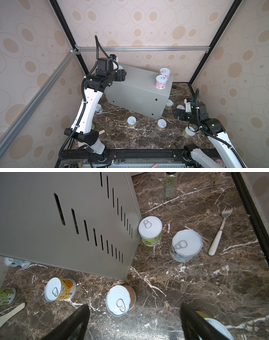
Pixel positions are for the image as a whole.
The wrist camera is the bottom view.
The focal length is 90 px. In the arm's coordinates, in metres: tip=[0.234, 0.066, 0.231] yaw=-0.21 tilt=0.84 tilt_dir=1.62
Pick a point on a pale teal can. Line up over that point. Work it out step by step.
Pale teal can: at (186, 245)
Where the gripper would land: (152, 295)
Offset right in the image ~ 0.105 m
Offset up in the image ~ 0.124 m
Image right, in the arm's axes = (cos(yaw), sin(yaw)) = (cos(-0.21), sin(-0.21)) = (0.978, -0.208)
Image up, in the arm's axes = (-sin(yaw), cos(yaw)) = (0.208, 0.978)
Move = offset right * image right + offset up * image up = 0.105 * (0.978, -0.208) + 0.124 * (0.208, 0.978) = (0.128, 0.099) m
Goal = tip + move = (0.234, 0.066) + (0.128, 0.099) = (0.362, 0.165) m
Distance to move = sqrt(0.128**2 + 0.099**2) = 0.162 m
Lined up before moving (within 0.02 m)? 0.162 >= 0.02, so no
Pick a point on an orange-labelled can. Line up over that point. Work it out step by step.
Orange-labelled can: at (121, 300)
Where the gripper would land: (152, 295)
Offset right in the image ~ -0.083 m
Offset up in the image ~ -0.009 m
Image right, in the arm's axes = (cos(yaw), sin(yaw)) = (cos(-0.21), sin(-0.21)) = (0.978, -0.208)
Image up, in the arm's axes = (-sin(yaw), cos(yaw)) = (0.208, 0.978)
Move = offset right * image right + offset up * image up = -0.083 * (0.978, -0.208) + (-0.009) * (0.208, 0.978) = (-0.083, 0.008) m
Goal = tip + move = (0.234, 0.066) + (-0.083, 0.008) = (0.151, 0.074) m
Distance to move = sqrt((-0.083)**2 + 0.008**2) = 0.083 m
Lined up before moving (within 0.02 m)? 0.083 >= 0.02, so no
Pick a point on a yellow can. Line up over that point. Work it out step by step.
Yellow can: at (218, 326)
Where the gripper would land: (152, 295)
Offset right in the image ~ 0.135 m
Offset up in the image ~ -0.051 m
Image right, in the arm's axes = (cos(yaw), sin(yaw)) = (cos(-0.21), sin(-0.21)) = (0.978, -0.208)
Image up, in the arm's axes = (-sin(yaw), cos(yaw)) = (0.208, 0.978)
Move = offset right * image right + offset up * image up = 0.135 * (0.978, -0.208) + (-0.051) * (0.208, 0.978) = (0.121, -0.078) m
Goal = tip + move = (0.234, 0.066) + (0.121, -0.078) = (0.355, -0.012) m
Distance to move = sqrt(0.121**2 + (-0.078)**2) = 0.144 m
Lined up before moving (within 0.02 m)? 0.144 >= 0.02, so no
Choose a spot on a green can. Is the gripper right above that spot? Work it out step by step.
Green can: at (151, 230)
Where the gripper would land: (152, 295)
Offset right in the image ~ 0.012 m
Offset up in the image ~ 0.183 m
Image right, in the arm's axes = (cos(yaw), sin(yaw)) = (cos(-0.21), sin(-0.21)) = (0.978, -0.208)
Image up, in the arm's axes = (-sin(yaw), cos(yaw)) = (0.208, 0.978)
Move = offset right * image right + offset up * image up = 0.012 * (0.978, -0.208) + 0.183 * (0.208, 0.978) = (0.050, 0.176) m
Goal = tip + move = (0.234, 0.066) + (0.050, 0.176) = (0.284, 0.242) m
Distance to move = sqrt(0.050**2 + 0.176**2) = 0.183 m
Lined up (within 0.02 m)? 0.183 >= 0.02, so no
